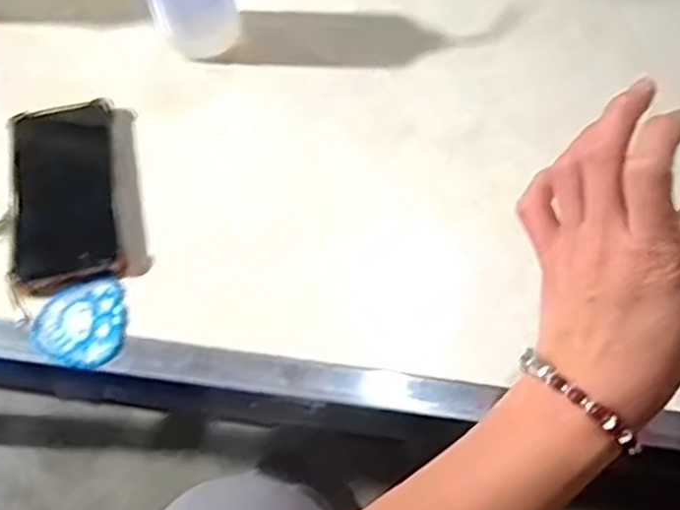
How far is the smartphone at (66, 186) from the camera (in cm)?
52.2
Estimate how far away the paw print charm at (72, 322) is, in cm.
46.9
